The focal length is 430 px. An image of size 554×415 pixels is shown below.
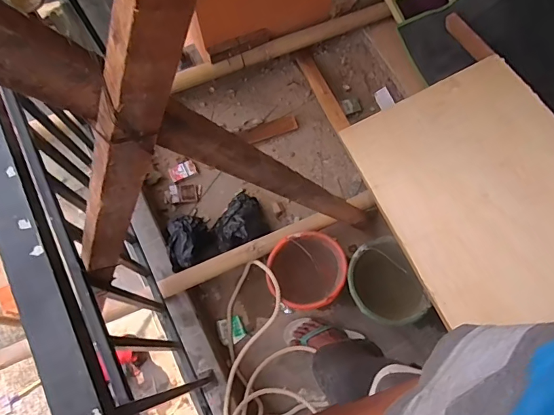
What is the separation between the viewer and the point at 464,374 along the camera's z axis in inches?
9.17

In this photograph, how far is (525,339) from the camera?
0.727 feet

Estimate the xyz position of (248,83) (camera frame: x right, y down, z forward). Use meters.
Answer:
(-0.106, -0.460, 1.606)

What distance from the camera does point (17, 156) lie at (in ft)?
2.134

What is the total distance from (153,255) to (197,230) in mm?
163

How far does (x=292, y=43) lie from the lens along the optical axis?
1.501 meters

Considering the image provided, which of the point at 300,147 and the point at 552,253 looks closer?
the point at 552,253

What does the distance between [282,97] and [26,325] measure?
1220mm

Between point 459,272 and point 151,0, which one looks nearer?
point 151,0

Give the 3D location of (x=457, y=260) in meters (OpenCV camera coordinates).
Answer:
(0.504, 0.148, 1.193)

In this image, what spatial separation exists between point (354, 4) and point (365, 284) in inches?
37.57

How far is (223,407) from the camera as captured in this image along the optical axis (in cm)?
122.9

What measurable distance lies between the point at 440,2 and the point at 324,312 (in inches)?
45.04

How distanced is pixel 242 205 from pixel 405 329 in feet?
2.264

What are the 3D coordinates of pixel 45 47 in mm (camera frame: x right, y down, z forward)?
(-193, -133, 364)

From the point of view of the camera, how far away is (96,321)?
2.322 feet

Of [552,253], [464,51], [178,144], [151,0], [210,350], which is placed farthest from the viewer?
[464,51]

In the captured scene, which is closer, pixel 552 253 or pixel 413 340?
pixel 552 253

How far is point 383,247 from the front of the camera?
1.285m

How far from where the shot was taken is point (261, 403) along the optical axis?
131.7 centimetres

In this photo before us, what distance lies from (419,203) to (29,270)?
1022mm

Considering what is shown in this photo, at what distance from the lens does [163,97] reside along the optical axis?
1.414 ft

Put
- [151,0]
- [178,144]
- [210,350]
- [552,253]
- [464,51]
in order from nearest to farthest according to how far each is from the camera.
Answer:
[151,0] < [178,144] < [552,253] < [210,350] < [464,51]
